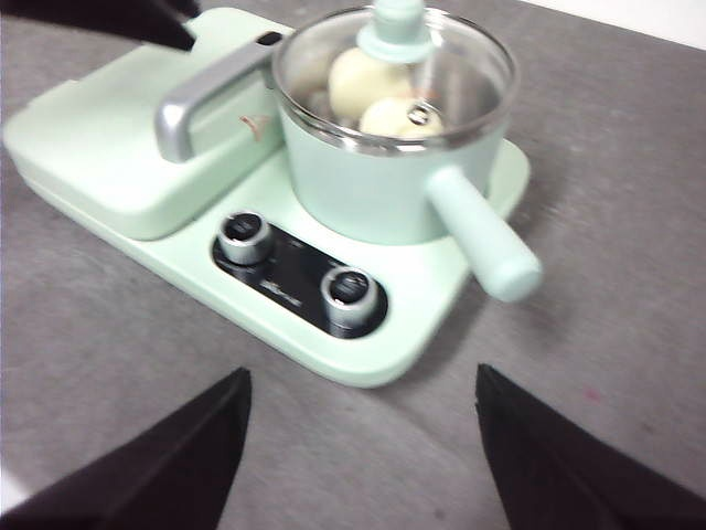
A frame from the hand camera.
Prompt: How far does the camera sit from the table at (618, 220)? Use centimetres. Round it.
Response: 44 cm

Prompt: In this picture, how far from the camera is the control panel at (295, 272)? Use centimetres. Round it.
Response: 33 cm

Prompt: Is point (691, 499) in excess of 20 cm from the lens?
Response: no

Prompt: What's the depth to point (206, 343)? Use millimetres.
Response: 360 mm

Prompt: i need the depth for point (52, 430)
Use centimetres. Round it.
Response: 32 cm

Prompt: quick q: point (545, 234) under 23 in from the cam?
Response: yes

